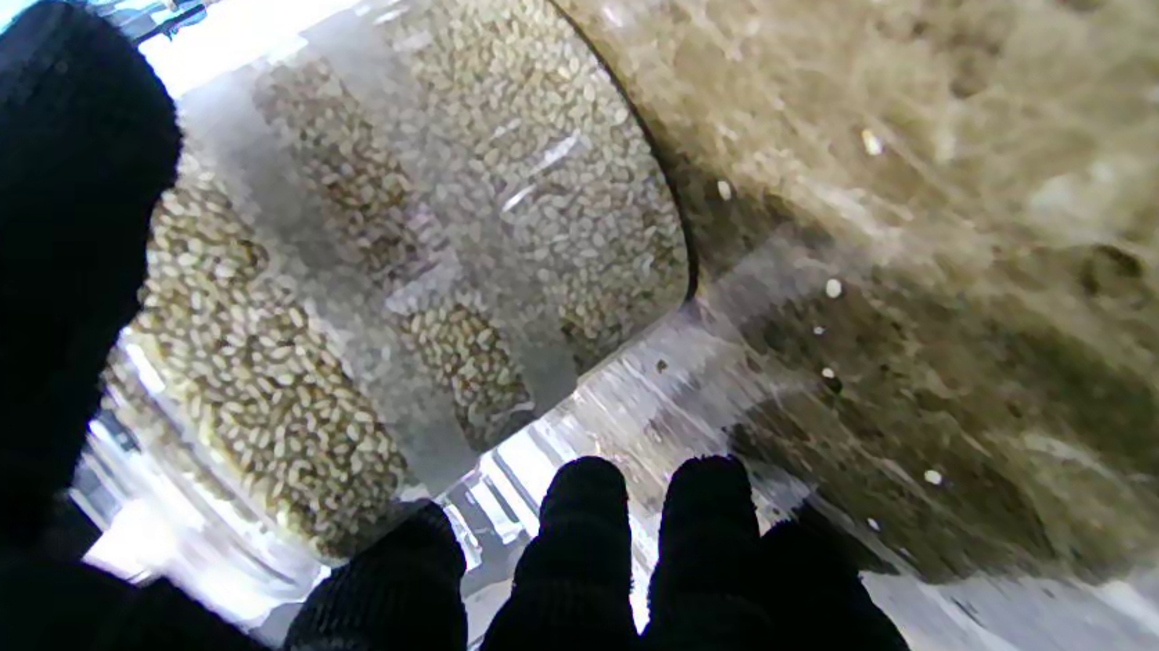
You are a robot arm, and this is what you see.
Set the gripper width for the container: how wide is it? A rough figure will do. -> 8 centimetres
